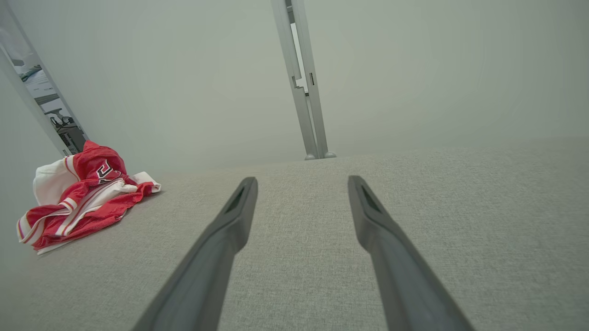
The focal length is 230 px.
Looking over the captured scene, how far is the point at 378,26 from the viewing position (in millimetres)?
560

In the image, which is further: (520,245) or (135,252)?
(135,252)

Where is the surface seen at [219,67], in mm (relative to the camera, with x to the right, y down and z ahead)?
(-232, -302, 706)

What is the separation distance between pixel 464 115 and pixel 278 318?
68.5 cm

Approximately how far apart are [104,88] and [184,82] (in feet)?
1.189

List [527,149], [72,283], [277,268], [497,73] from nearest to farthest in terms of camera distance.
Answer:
[277,268]
[72,283]
[527,149]
[497,73]

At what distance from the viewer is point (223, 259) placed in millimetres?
71

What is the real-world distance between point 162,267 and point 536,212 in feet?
1.418

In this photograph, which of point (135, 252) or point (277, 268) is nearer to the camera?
point (277, 268)

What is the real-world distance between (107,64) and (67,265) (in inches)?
29.64

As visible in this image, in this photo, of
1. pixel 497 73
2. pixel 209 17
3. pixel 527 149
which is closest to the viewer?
pixel 527 149

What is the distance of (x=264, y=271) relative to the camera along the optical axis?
24.2cm

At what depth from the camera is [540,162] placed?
29.9 cm

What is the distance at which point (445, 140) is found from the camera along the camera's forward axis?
65.4 centimetres

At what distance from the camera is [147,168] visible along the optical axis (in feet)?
3.257

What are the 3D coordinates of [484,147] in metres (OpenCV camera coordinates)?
(0.312, -0.028, 0.366)

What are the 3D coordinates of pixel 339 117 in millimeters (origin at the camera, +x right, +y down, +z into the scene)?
(139, -144, 695)

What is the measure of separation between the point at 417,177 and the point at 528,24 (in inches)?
20.28

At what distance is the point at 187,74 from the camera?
0.742 meters

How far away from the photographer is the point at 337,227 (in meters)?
0.271

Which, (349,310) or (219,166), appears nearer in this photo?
(349,310)

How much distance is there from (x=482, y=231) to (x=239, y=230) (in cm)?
25.7

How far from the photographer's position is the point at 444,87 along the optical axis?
1.934 feet
